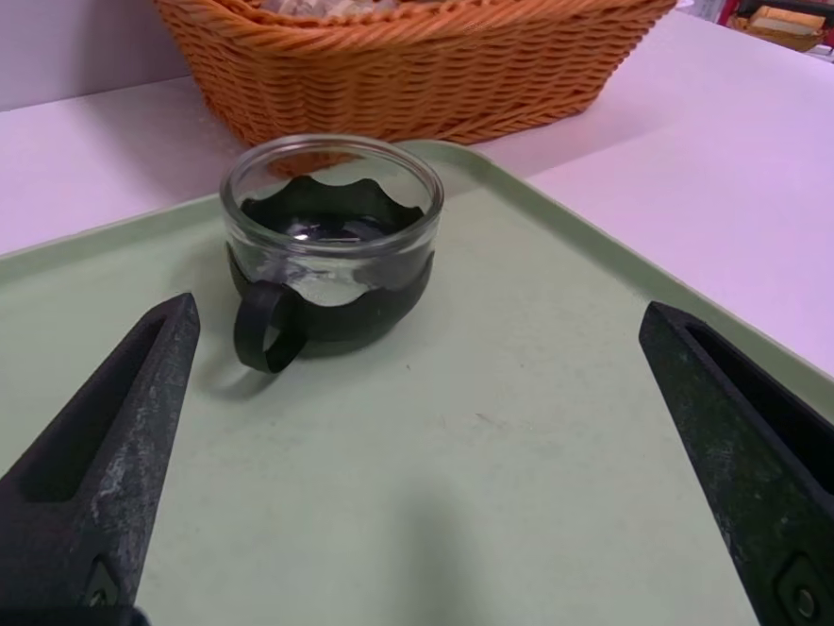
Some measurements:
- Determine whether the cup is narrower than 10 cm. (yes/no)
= yes
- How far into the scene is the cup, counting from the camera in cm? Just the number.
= 18.9
